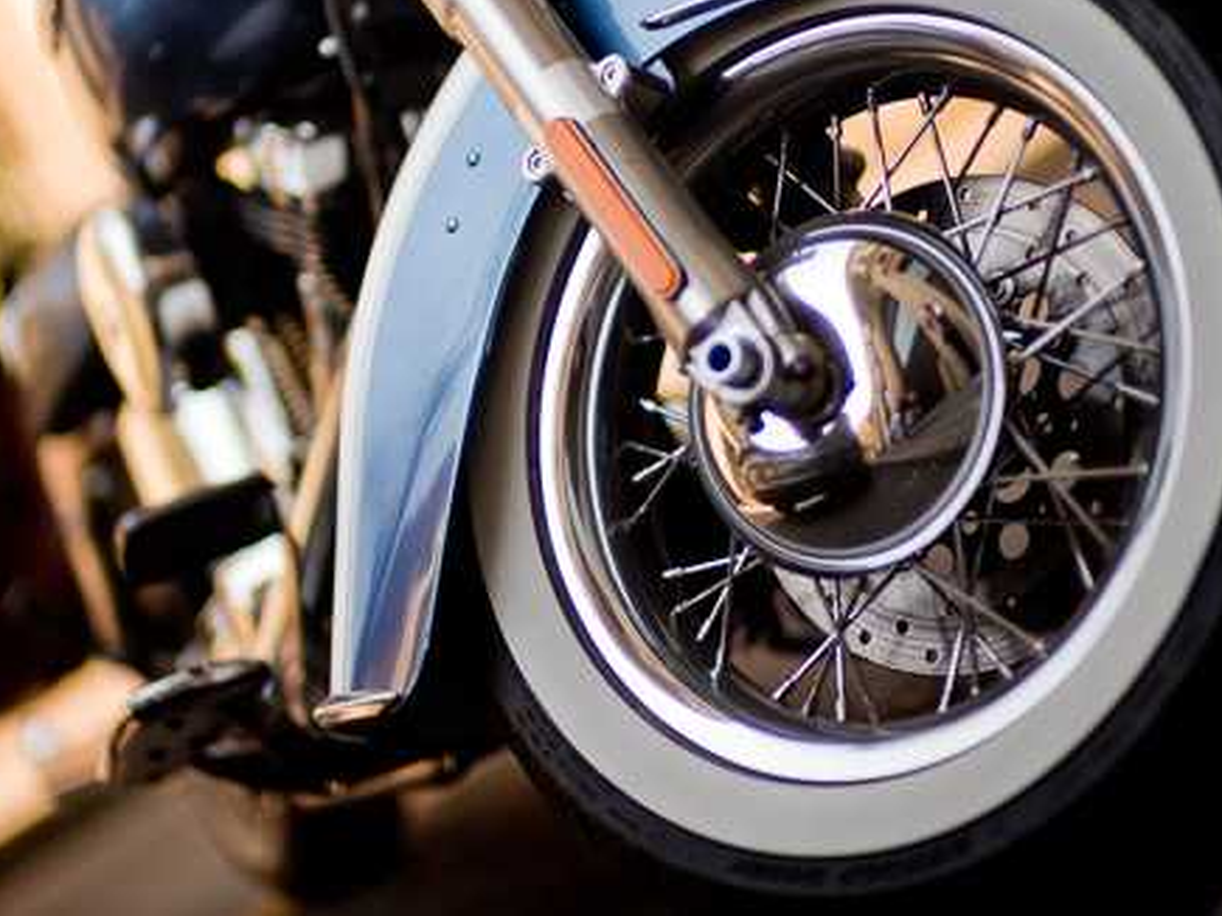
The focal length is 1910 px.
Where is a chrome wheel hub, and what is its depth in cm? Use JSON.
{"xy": [880, 411], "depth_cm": 99.8}
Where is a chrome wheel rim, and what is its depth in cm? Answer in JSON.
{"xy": [1037, 453], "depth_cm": 100.1}
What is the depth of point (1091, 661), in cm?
90.6
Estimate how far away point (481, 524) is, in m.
1.124
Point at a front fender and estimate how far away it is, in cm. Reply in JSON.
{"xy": [647, 4], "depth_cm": 106.3}
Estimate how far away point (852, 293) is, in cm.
101.3
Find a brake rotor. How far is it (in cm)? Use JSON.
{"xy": [1037, 414], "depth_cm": 104.7}
